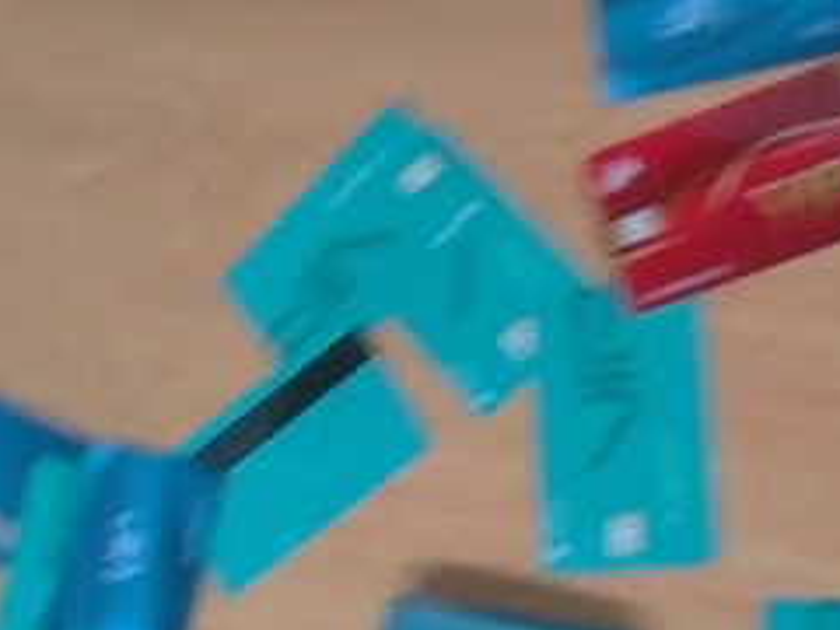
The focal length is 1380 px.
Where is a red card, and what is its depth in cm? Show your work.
Location: (768, 176)
Edges: (709, 110), (767, 264)
Size in pixels = √((767 - 709)² + (264 - 110)²) = 165 px
Real size ≈ 5.1 cm
Distance = focal length × real size / size in pixels = 1380 × 5.1 / 165 = 42.7 cm
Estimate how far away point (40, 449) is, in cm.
46.9
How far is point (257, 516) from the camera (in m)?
0.440
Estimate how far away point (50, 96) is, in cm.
49.3
